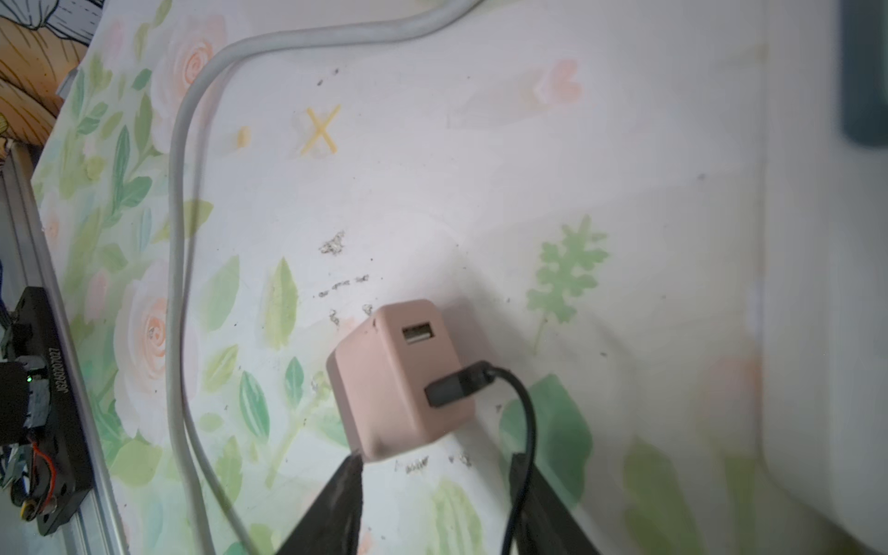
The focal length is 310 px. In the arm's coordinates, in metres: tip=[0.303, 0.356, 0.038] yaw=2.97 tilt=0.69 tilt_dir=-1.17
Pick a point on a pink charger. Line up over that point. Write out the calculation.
Pink charger: at (396, 353)
Spot straight below the gripper: (466, 438)
Gap right in the picture ≈ -0.010 m
Gap up in the picture ≈ 0.032 m
Picture right, in the arm's axes = (cos(yaw), sin(yaw)) = (cos(2.97), sin(2.97)) = (-0.985, 0.171)
Picture up, in the arm's axes = (-sin(yaw), cos(yaw)) = (-0.171, -0.985)
Move = gap right × picture right + gap up × picture up = -0.010 × (-0.985, 0.171) + 0.032 × (-0.171, -0.985) = (0.004, -0.033) m
Target = tip + move = (0.303, 0.356) + (0.004, -0.033) = (0.307, 0.323) m
Length of the move = √(0.004² + (-0.033)²) = 0.033 m
Lined up before the move (within 0.02 m)? 0.033 ≥ 0.02, so no
